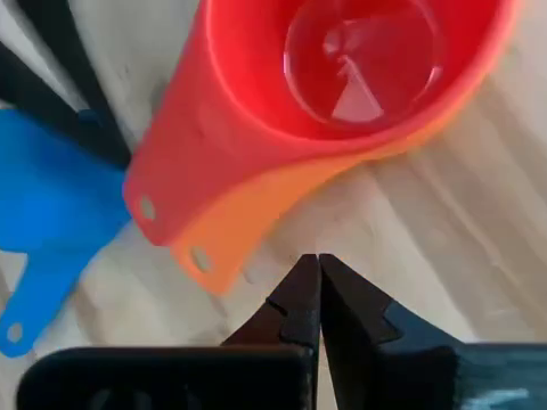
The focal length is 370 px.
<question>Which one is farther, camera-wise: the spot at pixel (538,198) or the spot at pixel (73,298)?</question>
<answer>spot at pixel (73,298)</answer>
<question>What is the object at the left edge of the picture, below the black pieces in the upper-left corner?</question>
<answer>It is a blue plastic item with a handle that has a hole in its end, and it looks like a measuring cup.</answer>
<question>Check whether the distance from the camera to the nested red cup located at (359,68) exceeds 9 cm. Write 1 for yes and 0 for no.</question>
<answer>1</answer>
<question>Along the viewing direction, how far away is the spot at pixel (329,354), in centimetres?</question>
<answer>8.9</answer>
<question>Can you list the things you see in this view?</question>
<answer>I see a red cup with a handle stacked with an orange one, a blue plastic item with a handle, some black pieces at the upper left, a light wood-like surface, and my black gripper.</answer>
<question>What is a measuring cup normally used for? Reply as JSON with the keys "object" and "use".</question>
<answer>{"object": "measuring cup", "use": "measuring out amounts of ingredients for cooking or baking"}</answer>
